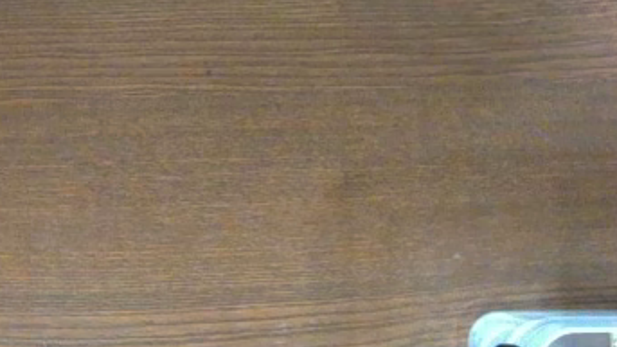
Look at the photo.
**How far away from the viewer does the spot at (445, 94) sit? Roughly is fine. Tell me briefly.**
Somewhere near 40cm.

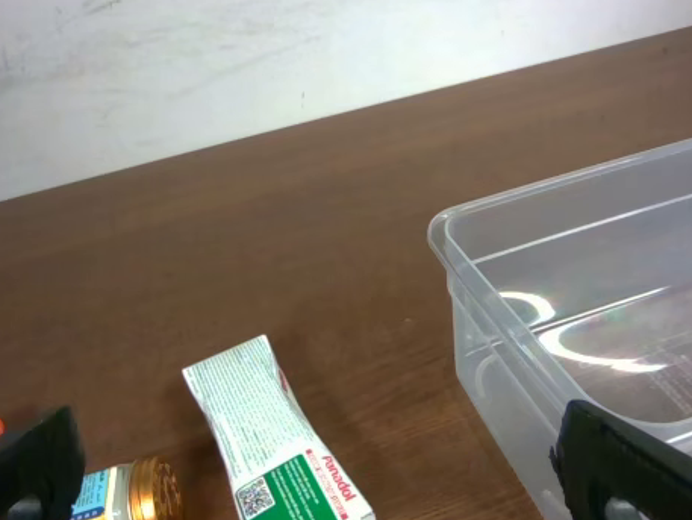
**How far away from the viewer does the spot at (59, 310) sit? Roughly is fine. Tell me briefly.**
Somewhere near 38cm.

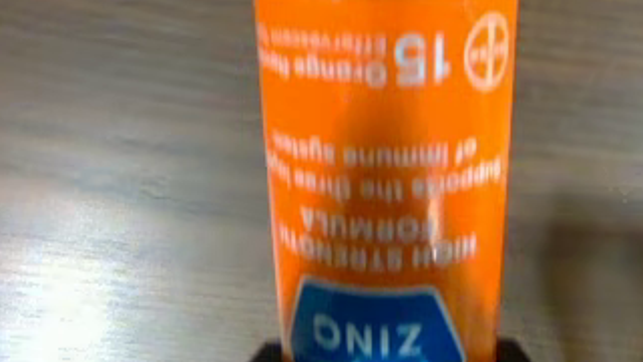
**How far away from the viewer does the spot at (439, 238) sit? Roughly is fine. Tell me briefly.**
Somewhere near 7cm.

